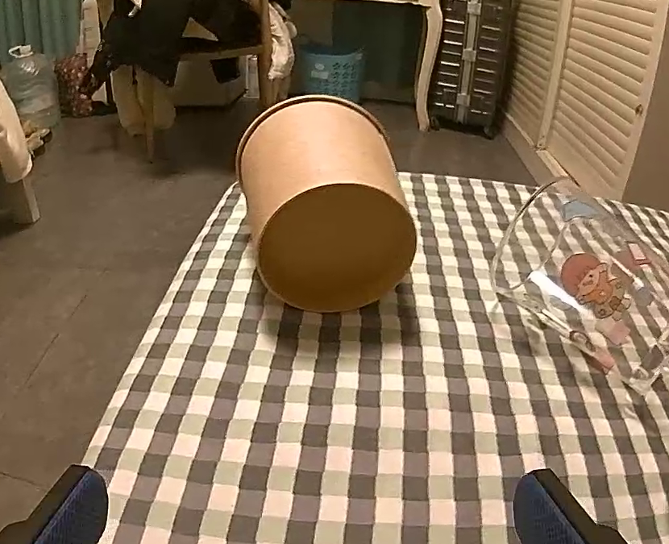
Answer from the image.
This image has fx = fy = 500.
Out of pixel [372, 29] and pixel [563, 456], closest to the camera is pixel [563, 456].
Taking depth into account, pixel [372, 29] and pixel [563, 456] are 2.4m apart.
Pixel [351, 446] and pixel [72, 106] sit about 2.6m from each other.
